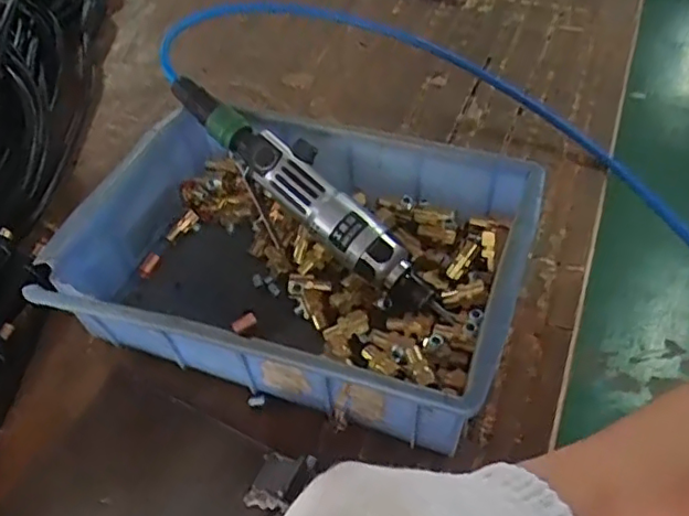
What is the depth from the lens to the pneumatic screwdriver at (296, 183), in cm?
47.7
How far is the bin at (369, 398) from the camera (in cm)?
45.7
